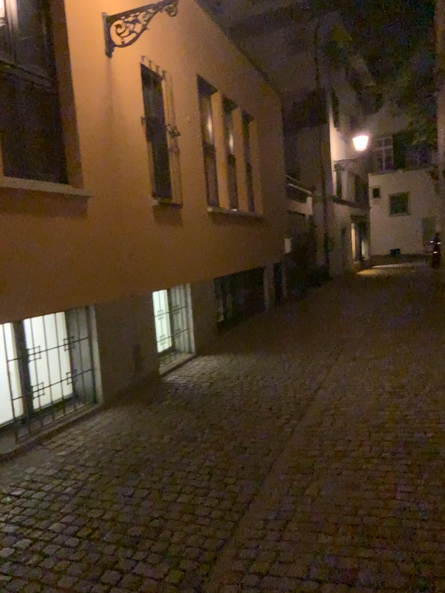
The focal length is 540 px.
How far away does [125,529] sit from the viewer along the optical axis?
3006 mm

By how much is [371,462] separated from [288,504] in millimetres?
760

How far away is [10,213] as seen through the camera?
4157mm

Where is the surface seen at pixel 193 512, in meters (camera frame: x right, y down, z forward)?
(-0.17, 1.27, 3.16)

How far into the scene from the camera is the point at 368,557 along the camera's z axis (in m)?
2.56

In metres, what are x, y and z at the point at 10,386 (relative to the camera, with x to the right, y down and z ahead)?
(-1.74, 0.74, 4.41)

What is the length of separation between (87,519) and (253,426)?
1769 millimetres

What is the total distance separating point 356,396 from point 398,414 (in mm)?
610

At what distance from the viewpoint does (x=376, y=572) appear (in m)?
2.45

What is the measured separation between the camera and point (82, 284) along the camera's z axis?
496 centimetres

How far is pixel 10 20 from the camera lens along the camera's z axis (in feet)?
13.5

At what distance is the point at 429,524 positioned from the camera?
2.78 metres

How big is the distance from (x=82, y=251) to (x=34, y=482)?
7.00 ft

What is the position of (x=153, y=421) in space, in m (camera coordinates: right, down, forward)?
(-0.62, 1.12, 4.81)

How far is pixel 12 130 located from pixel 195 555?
3304 mm

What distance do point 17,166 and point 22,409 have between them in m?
2.00

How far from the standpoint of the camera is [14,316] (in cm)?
427

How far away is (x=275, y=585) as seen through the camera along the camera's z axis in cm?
247
